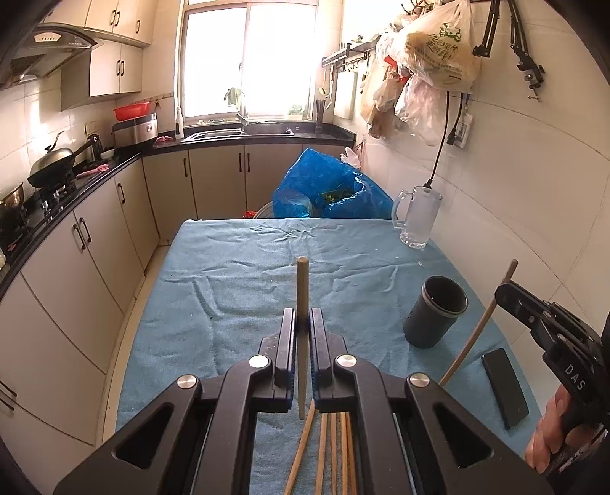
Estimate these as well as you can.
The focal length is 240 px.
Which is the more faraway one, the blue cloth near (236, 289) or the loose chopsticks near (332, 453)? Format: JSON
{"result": "blue cloth"}

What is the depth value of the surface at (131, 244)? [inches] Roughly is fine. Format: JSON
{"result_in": 46}

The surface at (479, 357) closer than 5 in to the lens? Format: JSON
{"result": false}

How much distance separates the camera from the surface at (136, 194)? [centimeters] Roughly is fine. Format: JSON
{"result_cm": 120}

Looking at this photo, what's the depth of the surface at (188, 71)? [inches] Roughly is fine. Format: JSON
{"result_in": 54}

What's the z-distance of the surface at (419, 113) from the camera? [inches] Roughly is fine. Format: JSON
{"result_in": 24}

